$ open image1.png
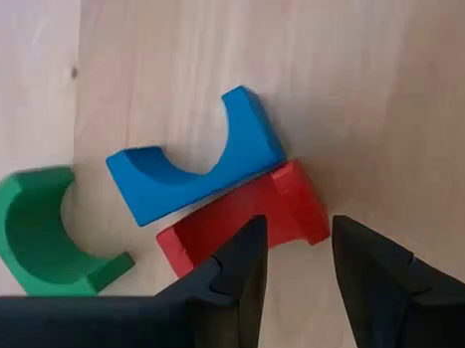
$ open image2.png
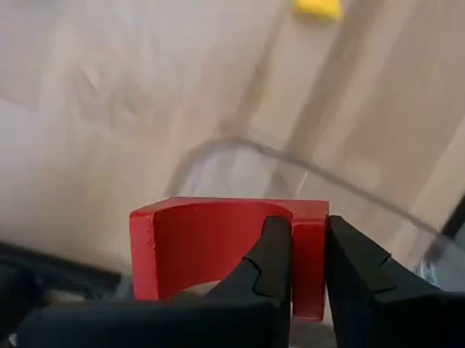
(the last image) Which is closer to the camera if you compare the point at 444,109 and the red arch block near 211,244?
the red arch block near 211,244
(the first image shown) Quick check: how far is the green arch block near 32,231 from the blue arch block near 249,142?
10.8 centimetres
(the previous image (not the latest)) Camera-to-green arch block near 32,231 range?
15.2 centimetres
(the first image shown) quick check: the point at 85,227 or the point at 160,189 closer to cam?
the point at 160,189
